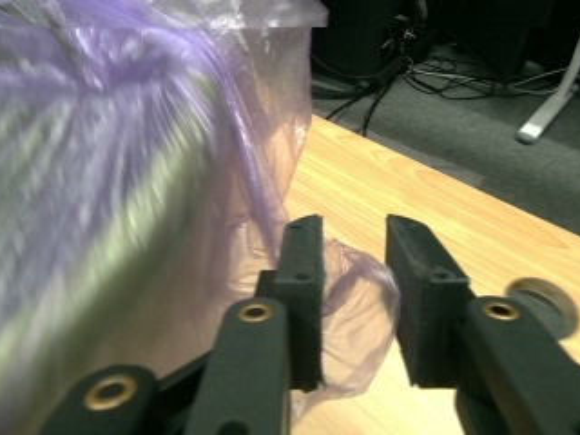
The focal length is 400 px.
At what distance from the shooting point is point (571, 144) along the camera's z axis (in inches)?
53.77

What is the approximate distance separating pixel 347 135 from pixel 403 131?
1.159 metres

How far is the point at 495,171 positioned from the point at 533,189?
0.133m

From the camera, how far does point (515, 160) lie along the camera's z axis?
1.326 meters

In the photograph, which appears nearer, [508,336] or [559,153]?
[508,336]

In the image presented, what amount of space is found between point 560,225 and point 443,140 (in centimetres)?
49.7

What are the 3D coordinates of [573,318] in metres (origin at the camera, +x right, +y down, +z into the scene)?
(0.196, 0.070, 0.257)

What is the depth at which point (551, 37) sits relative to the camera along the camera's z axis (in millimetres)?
1490

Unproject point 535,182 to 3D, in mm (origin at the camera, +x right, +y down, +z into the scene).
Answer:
(817, -118, 1248)

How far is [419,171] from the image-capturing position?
36.4 cm

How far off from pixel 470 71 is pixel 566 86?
401mm

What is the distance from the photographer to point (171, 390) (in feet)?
0.206

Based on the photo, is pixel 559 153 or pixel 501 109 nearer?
pixel 559 153

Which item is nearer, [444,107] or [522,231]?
[522,231]

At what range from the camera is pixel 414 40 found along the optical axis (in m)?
1.679

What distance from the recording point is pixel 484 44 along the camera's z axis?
151.9 cm

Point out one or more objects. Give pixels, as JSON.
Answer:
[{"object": "bag", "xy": [116, 89]}]

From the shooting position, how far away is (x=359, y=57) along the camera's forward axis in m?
1.462
